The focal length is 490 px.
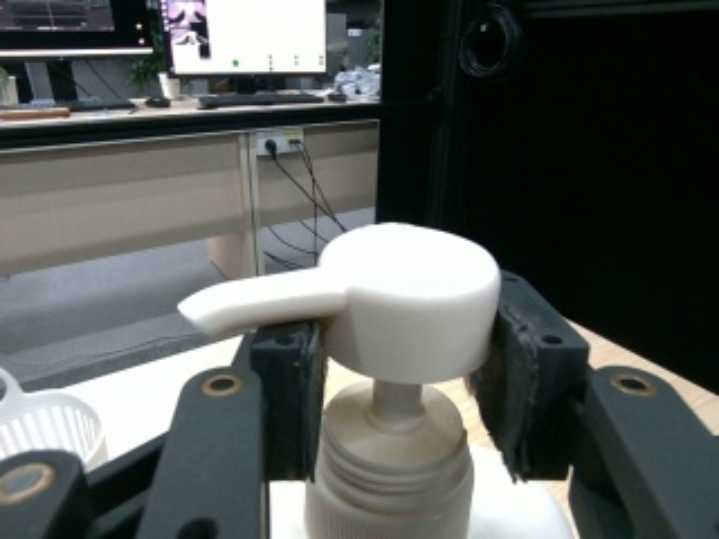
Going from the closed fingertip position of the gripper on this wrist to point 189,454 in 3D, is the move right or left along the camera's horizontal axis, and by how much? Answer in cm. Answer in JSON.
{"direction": "left", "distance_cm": 2.9}

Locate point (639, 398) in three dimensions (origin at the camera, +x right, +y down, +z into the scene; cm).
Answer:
(4.0, 1.8, 6.9)

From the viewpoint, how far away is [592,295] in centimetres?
124.9

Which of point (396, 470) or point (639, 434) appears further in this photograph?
point (396, 470)

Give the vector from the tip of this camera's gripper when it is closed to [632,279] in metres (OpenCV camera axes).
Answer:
(0.635, 0.016, 1.034)

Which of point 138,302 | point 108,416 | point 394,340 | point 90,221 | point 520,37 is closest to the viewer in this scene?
point 394,340

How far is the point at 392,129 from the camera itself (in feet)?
4.62

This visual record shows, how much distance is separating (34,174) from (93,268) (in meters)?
0.94

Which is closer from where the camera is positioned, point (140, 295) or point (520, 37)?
point (520, 37)

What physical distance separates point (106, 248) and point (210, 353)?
3.756 feet

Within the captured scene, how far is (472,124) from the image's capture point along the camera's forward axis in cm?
141.4

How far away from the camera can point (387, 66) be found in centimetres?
132.2

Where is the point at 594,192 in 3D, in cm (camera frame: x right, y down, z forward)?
(56.5, -18.7, 117.2)

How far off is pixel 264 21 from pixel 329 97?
345mm

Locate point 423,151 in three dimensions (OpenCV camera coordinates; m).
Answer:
(0.189, -0.349, 1.444)

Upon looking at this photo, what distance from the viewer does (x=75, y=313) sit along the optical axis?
1821 millimetres

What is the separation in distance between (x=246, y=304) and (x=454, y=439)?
5.1 cm

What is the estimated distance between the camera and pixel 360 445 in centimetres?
9.4

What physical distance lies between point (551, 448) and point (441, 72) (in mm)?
1402

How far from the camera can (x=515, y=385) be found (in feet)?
0.27

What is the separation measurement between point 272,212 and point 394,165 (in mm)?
503

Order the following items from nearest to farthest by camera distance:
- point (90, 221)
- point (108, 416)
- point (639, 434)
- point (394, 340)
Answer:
point (639, 434) < point (394, 340) < point (108, 416) < point (90, 221)

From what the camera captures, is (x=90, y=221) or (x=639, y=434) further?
(x=90, y=221)

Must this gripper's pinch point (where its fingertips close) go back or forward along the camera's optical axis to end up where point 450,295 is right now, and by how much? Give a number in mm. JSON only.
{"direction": "back", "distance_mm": 31}

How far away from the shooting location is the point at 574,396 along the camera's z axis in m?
0.08

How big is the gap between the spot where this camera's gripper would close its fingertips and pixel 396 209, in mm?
1445

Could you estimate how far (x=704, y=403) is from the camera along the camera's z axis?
1.622 ft
